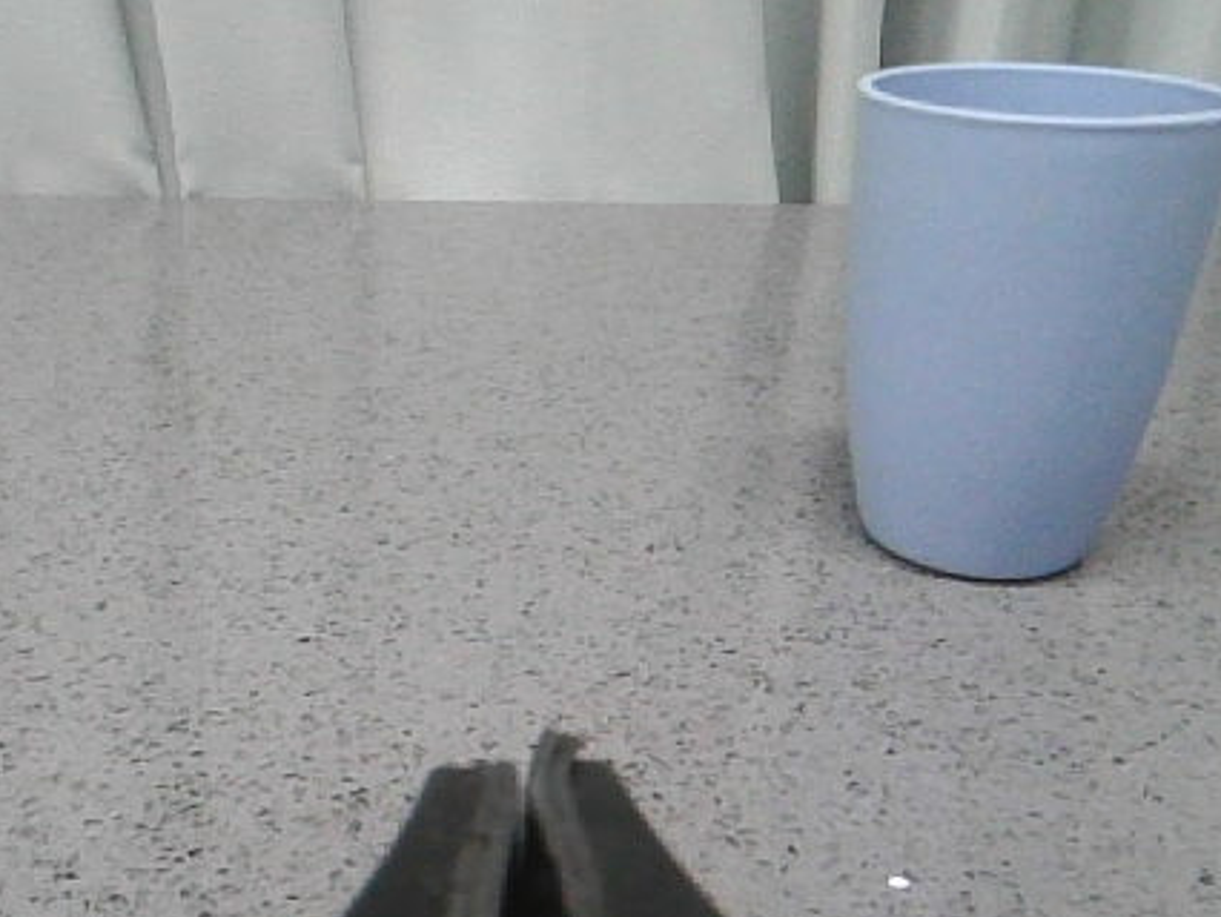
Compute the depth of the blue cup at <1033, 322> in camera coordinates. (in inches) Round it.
11 inches
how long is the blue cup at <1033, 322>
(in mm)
119 millimetres
